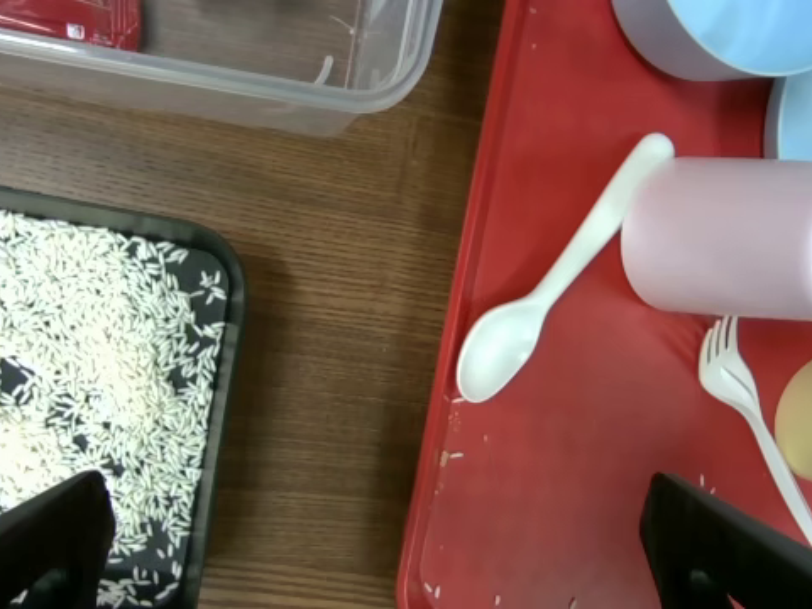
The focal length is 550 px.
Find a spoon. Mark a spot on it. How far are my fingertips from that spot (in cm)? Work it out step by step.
Where the fingertips would meet: pixel (375, 500), depth: about 9.5 cm
Spoon: pixel (503, 337), depth: about 26.1 cm
Forward = object depth - fingertip depth = 26.1 - 9.5 = 16.6 cm
Right of the fingertips: about 5.9 cm
Down from the fingertips: about -1.9 cm
Total distance = sqrt(forward^2 + right^2 + down^2) = sqrt(16.6^2 + 5.9^2 + (-1.9)^2) = 17.7 cm
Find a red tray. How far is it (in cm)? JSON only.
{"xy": [540, 462], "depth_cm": 27.8}
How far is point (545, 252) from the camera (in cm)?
26.9
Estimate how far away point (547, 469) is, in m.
0.279
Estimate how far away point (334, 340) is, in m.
0.256
